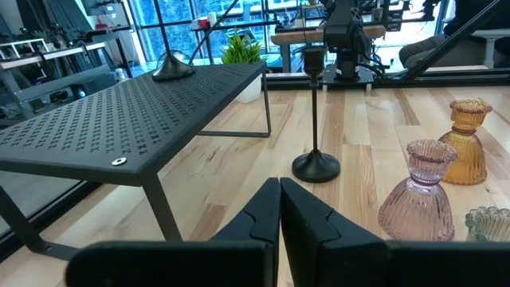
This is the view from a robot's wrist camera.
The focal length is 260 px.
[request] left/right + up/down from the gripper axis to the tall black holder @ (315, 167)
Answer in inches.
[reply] In the tool frame, pointing the fingers straight at the tall black holder @ (315, 167) calls for a shift of 2.9 inches to the right and 3.9 inches down.
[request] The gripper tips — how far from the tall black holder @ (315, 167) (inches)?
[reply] Distance from the claw tips to the tall black holder @ (315, 167) is estimated at 10.7 inches.
